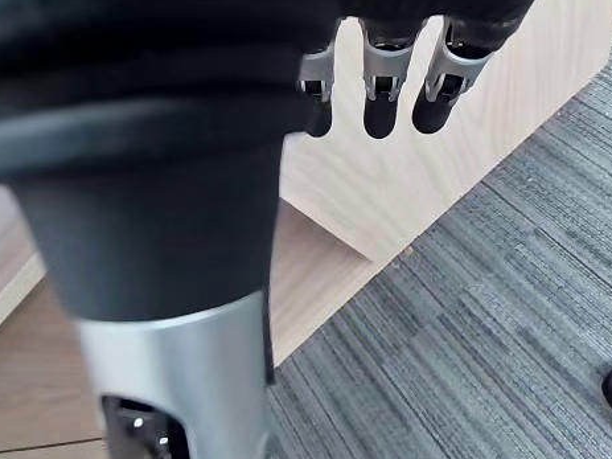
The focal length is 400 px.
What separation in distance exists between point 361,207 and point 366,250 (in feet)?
0.357

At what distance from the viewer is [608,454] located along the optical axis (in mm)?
445

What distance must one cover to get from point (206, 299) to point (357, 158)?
355mm

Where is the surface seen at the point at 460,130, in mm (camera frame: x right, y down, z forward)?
(188, -121, 476)

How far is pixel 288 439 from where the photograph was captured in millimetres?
635

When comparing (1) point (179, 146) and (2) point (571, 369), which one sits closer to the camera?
(1) point (179, 146)

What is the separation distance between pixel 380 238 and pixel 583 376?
30.7 centimetres

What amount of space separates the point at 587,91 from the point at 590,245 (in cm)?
24.1

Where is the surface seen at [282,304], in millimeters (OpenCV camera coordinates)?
(-39, 122, 647)

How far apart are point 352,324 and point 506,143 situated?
1.198 ft

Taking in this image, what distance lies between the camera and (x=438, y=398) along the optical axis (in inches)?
21.68

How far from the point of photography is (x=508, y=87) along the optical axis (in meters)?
0.467

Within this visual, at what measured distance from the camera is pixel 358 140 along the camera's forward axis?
374 mm

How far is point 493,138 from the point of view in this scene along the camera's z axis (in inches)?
21.30

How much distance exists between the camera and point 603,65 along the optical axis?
0.566 meters

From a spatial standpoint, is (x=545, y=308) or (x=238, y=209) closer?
(x=238, y=209)

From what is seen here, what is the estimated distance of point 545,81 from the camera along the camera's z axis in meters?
0.506

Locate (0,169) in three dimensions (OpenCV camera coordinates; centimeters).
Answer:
(-3.5, -0.7, 4.6)

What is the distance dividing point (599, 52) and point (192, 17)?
2.219ft

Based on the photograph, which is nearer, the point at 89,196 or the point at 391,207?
the point at 89,196

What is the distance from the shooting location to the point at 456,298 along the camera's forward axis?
0.581 meters
